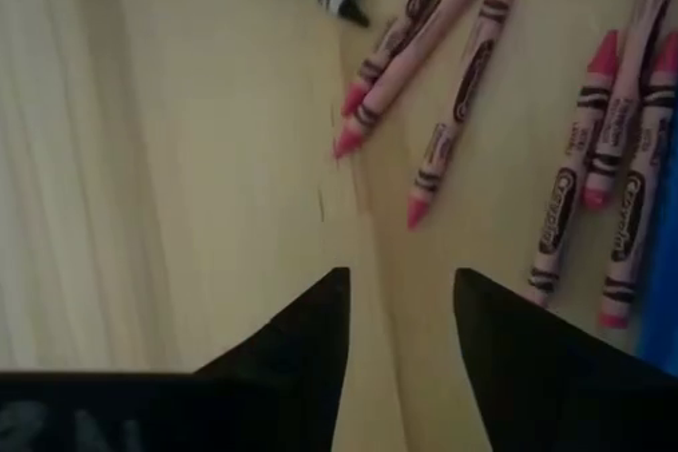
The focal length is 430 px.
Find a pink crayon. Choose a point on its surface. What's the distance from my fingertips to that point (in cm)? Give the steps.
Where the fingertips would meet: at (407, 290), depth ~ 11.0 cm
Pink crayon: at (659, 99), depth ~ 12.8 cm
Ahead = object depth - fingertip depth = 12.8 - 11.0 = 1.8 cm
Right of the fingertips ~ 7.7 cm
Down from the fingertips ~ -5.4 cm
Distance = sqrt(ahead**2 + right**2 + down**2) = sqrt(1.8**2 + 7.7**2 + (-5.4)**2) = 9.6 cm
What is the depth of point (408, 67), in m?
0.159
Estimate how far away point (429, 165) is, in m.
0.159
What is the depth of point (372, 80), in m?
0.163
